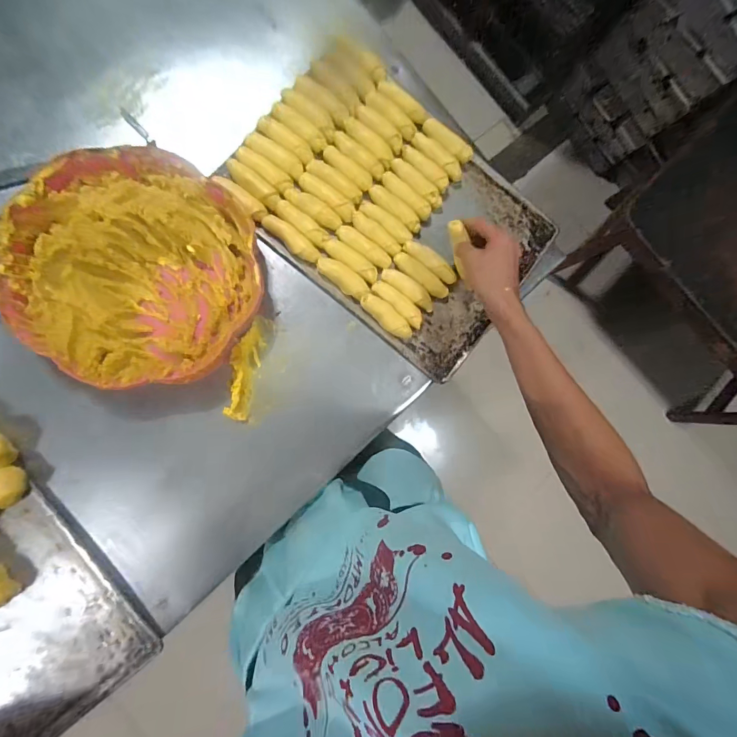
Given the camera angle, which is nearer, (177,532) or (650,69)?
(177,532)

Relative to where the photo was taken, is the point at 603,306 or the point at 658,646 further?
the point at 603,306

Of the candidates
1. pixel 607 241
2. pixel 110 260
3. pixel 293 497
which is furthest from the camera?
pixel 607 241

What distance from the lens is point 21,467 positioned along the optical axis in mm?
473

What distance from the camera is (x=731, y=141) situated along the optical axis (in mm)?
1149

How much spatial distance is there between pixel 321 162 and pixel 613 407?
1.463 m

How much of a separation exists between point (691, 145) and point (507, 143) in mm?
633

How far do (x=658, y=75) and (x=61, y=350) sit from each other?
5.952 ft

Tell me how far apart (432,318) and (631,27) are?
4.716 ft

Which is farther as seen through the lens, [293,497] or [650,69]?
[650,69]

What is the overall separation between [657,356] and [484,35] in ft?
4.455

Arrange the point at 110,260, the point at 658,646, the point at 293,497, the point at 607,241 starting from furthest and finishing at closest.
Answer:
the point at 607,241, the point at 293,497, the point at 110,260, the point at 658,646

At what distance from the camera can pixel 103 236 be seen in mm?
471

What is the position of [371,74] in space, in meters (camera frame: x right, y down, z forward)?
(0.004, -0.441, 0.563)

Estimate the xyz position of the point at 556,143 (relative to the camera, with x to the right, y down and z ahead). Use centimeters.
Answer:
(77.7, -92.7, 154.9)

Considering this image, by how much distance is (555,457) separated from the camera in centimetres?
42.0

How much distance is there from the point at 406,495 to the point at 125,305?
43.9 cm

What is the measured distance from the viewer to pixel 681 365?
51.91 inches

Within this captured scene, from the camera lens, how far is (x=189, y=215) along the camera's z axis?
1.669 feet

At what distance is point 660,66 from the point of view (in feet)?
4.025

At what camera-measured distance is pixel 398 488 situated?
463 mm

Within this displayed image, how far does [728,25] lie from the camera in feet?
3.487

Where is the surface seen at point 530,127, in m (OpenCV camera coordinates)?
(0.667, -0.992, 1.545)
